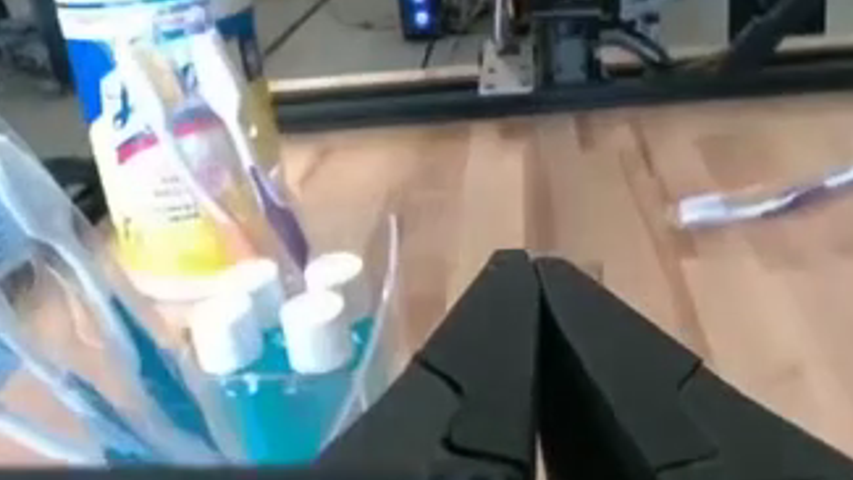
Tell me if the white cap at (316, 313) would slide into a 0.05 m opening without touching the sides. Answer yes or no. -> Yes.
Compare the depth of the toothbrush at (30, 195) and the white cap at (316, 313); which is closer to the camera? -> The toothbrush.
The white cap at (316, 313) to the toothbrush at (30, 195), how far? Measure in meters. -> 0.116 m.
